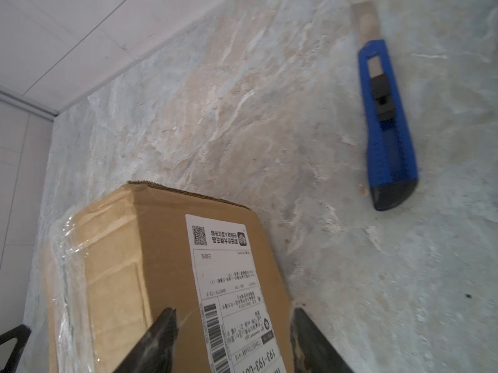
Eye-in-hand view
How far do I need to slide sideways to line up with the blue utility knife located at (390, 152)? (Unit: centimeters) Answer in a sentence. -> The left-right offset of the blue utility knife located at (390, 152) with respect to the end effector is 14.5 cm right.
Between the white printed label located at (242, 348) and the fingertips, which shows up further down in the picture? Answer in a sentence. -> In the picture, the white printed label located at (242, 348) appears further down.
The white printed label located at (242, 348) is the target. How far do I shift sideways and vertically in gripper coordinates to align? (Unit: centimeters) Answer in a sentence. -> The sideways and vertical offset from the gripper's axis to the white printed label located at (242, 348) is 1.1 cm right and 5.8 cm down.
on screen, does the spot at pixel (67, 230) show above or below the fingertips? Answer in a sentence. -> In the photo, the spot at pixel (67, 230) is above the fingertips.
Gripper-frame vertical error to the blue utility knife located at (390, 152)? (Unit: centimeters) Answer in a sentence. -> The up/down offset of the blue utility knife located at (390, 152) from the tool axis, in the gripper's frame, is 4.1 cm up.
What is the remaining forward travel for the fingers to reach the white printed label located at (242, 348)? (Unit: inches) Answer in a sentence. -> For the fingertips to be even with the white printed label located at (242, 348), the arm must advance 0.9 in.
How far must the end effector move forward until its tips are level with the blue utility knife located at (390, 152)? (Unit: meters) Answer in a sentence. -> The blue utility knife located at (390, 152) lies ahead of the gripper tips, along the gripper axis, by 0.120 m.
